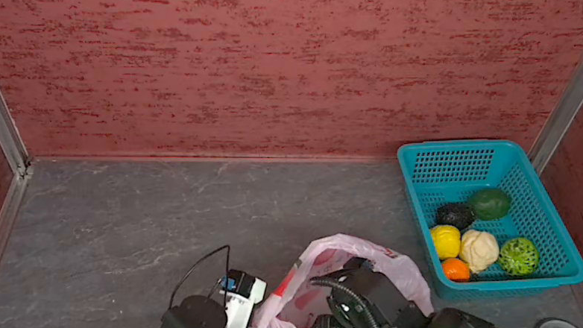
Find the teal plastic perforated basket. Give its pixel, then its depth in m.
(487, 218), 1.114 m
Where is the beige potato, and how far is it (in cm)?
(480, 249), 101.7 cm
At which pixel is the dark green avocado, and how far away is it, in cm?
(490, 203), 109.5 cm
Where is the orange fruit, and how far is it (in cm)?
(454, 267), 99.2 cm
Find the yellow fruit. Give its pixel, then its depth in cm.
(448, 240), 102.8 cm
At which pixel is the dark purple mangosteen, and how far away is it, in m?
(452, 214), 1.083 m
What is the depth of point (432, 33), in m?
1.02
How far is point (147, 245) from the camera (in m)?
1.09
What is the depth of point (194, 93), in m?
1.12
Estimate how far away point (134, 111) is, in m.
1.17
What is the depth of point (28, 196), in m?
1.19
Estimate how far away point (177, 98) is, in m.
1.13
